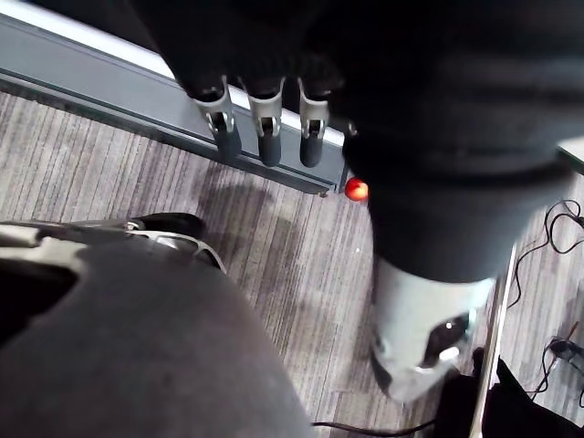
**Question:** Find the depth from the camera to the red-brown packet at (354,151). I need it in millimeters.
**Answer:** Not visible.

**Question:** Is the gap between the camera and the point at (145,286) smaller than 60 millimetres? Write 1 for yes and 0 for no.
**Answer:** 0

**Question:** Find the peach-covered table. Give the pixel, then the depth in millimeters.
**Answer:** No peach-covered table visible.

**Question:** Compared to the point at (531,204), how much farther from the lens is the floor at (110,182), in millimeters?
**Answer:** About 456 millimetres.

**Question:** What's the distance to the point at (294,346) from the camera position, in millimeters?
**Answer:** About 624 millimetres.

